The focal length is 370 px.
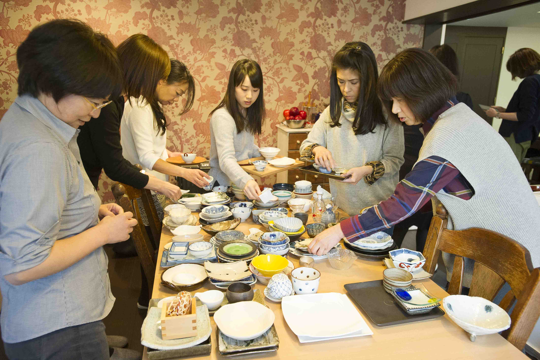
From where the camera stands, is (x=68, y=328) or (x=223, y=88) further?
(x=223, y=88)

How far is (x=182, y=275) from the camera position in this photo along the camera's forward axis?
1.36 metres

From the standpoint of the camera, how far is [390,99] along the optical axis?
5.06 feet

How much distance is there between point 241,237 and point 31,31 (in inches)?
41.8

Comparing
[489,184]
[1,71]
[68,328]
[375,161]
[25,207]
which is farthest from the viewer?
[1,71]

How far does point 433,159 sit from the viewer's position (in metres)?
1.31

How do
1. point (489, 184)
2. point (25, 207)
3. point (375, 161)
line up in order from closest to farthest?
point (25, 207)
point (489, 184)
point (375, 161)

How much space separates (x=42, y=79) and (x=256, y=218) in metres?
1.20

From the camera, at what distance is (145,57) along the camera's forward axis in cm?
197

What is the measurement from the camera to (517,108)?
350 cm

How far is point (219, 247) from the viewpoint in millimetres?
1541

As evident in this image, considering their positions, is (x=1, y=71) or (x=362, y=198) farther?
(x=1, y=71)

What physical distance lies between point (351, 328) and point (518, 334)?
1.56 feet

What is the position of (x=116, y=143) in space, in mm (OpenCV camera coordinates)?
(-755, -180, 1811)

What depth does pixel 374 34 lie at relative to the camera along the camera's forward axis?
4.78 m

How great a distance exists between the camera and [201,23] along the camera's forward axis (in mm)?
4258

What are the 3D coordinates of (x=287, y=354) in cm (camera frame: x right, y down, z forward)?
(5, 47, 100)

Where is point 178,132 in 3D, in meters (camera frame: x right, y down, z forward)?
(-1.10, -0.57, 4.45)

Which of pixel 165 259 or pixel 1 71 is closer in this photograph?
pixel 165 259

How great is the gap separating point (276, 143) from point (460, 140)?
3.62m

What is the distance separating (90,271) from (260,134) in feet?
5.62

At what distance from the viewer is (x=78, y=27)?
1.00 metres

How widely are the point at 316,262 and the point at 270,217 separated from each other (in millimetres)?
389
